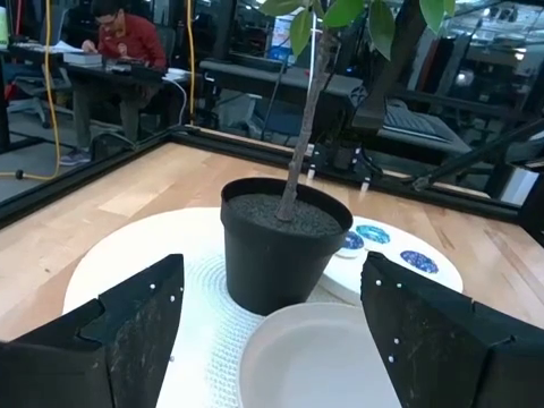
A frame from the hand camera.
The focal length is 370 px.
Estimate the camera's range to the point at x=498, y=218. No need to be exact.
74 centimeters
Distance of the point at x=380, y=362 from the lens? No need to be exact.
32 centimeters
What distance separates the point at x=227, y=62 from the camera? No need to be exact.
115 centimeters
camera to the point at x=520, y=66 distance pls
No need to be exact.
333 centimeters
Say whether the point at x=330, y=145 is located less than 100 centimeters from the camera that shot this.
yes
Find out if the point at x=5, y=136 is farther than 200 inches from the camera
no
